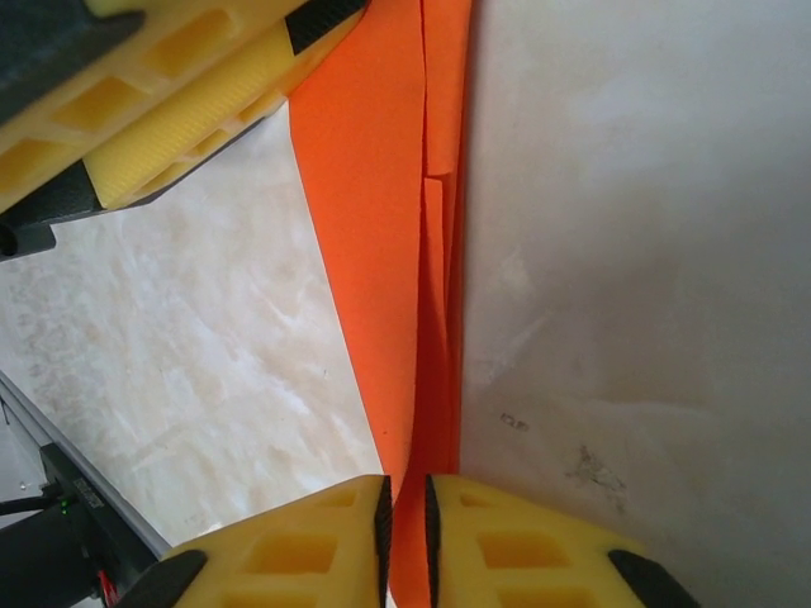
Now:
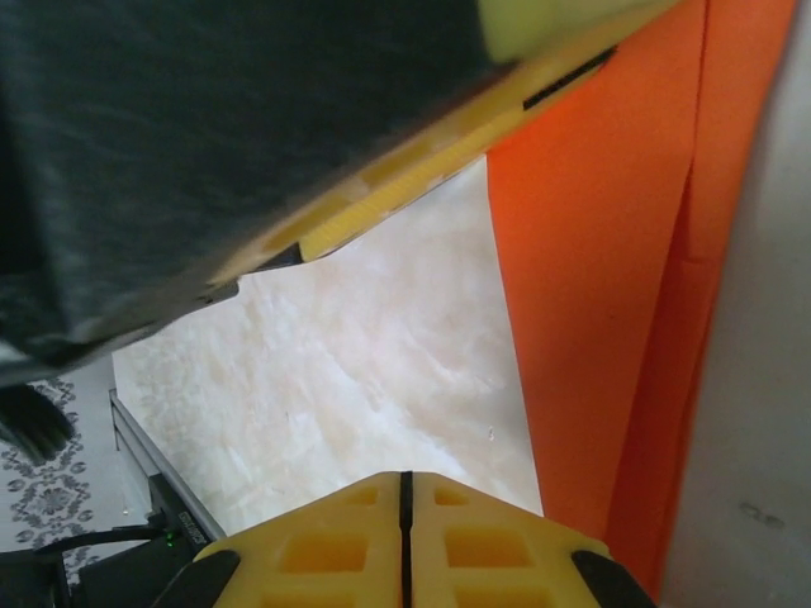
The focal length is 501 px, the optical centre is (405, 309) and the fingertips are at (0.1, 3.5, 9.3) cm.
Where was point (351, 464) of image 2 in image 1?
[220, 413]
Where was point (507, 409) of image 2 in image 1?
[335, 349]
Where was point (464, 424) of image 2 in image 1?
[305, 367]
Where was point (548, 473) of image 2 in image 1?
[370, 404]
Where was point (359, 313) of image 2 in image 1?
[211, 267]
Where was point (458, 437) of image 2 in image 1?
[302, 379]
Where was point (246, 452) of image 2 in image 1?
[129, 412]
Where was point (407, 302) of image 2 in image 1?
[249, 254]
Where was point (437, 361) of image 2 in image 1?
[279, 309]
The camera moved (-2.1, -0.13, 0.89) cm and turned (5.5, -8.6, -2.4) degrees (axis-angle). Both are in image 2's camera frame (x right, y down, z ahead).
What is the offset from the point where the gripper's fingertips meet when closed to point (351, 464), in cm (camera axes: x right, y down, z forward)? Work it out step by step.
Match in image 1: (220, 413)
Lens distortion: small
With the camera's turn undone = (220, 413) rotated by (-5.5, 8.6, 2.4) degrees = (293, 452)
Shift in x = 293 − 351 = -58 px
Pixels from centre = 293 − 405 = -112 px
Depth = (focal length × move right − pixels from centre × move ahead) / shift = (501 × (-2.1) − (-112) × 0.89) / (-58) = (-1052.1 − (-99.68)) / (-58) = -952.42 / (-58) = 16.4 cm
Right of the camera = (x − centre x) × depth / focal length = (351 − 405) × 16.4 / 501 = -1.8 cm
Down from the camera = (y − centre y) × depth / focal length = (464 − 309) × 16.4 / 501 = 5.1 cm
From the fingertips = (right, down, depth) − fingertips = (-1.8, 5.1, 16.4) − (0.1, 3.5, 9.3) = (-1.9, 1.6, 7.1) cm
Would closing now pinch that exact spot? no
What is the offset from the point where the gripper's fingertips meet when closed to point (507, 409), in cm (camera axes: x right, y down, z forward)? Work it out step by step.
Match in image 1: (335, 349)
Lens distortion: small
With the camera's turn undone = (335, 349) rotated by (-5.5, 8.6, 2.4) degrees = (408, 396)
Shift in x = 408 − 507 = -99 px
Pixels from centre = 408 − 405 = 3 px
Depth = (focal length × move right − pixels from centre × move ahead) / shift = (501 × (-2.1) − 3 × 0.89) / (-99) = (-1052.1 − 2.67) / (-99) = -1054.77 / (-99) = 10.7 cm
Right of the camera = (x − centre x) × depth / focal length = (507 − 405) × 10.7 / 501 = 2.2 cm
Down from the camera = (y − centre y) × depth / focal length = (409 − 309) × 10.7 / 501 = 2.1 cm
From the fingertips = (right, down, depth) − fingertips = (2.2, 2.1, 10.7) − (0.1, 3.5, 9.3) = (2.1, -1.4, 1.4) cm
Would closing now pinch that exact spot? no
